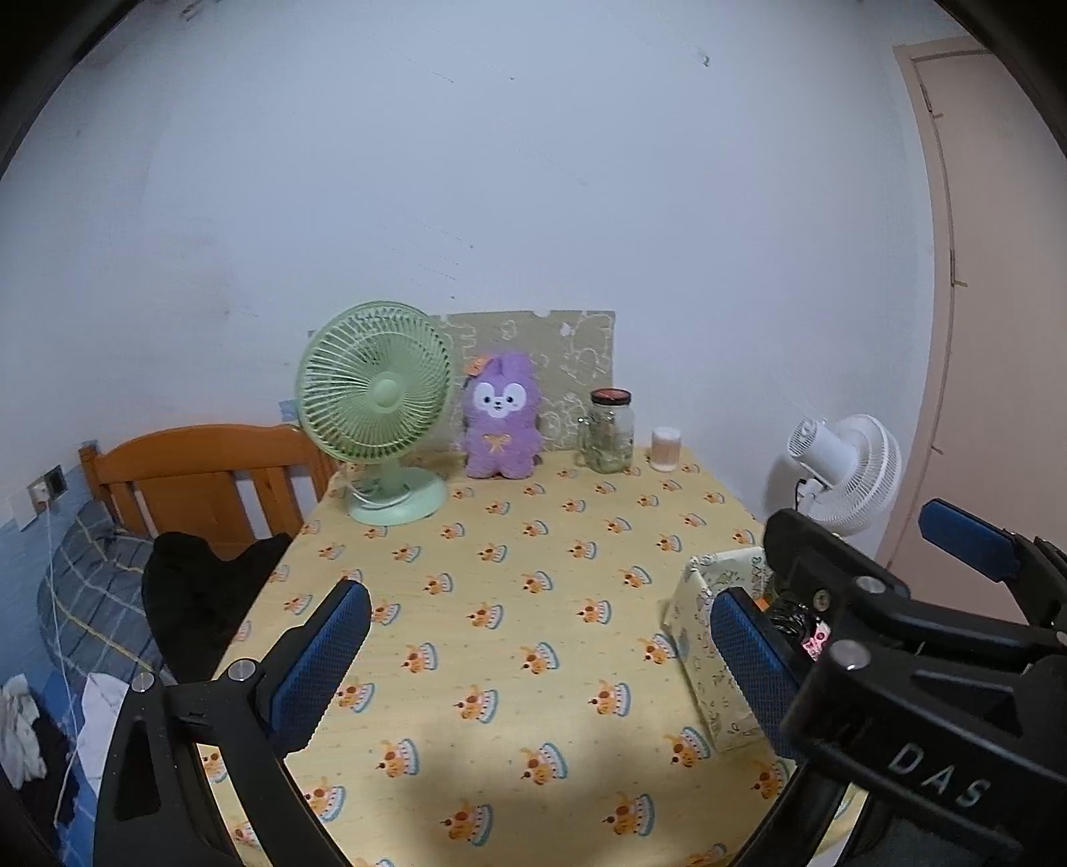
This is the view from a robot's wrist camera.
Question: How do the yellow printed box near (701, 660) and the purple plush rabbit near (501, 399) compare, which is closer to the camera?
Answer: the yellow printed box

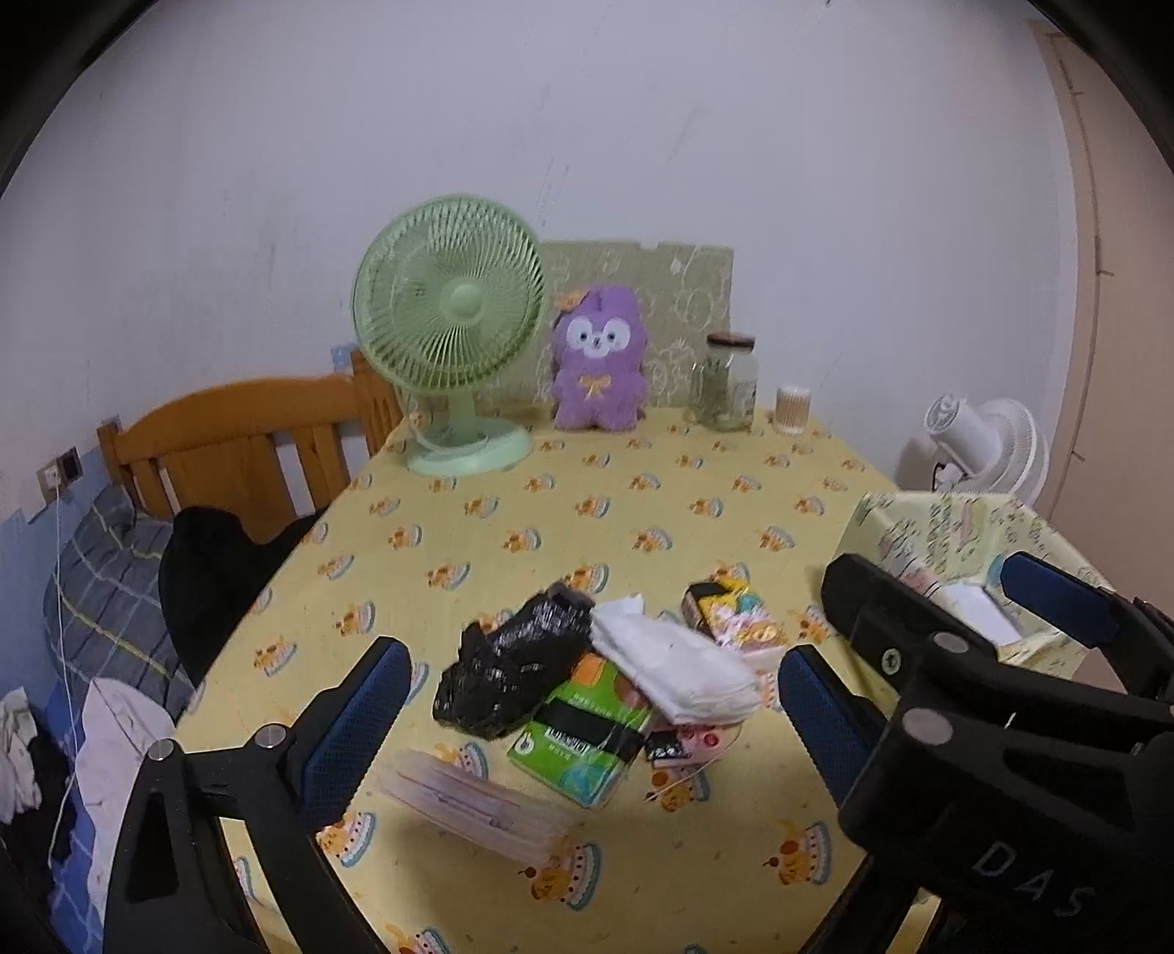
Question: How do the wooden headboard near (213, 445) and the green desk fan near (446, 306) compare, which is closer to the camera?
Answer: the green desk fan

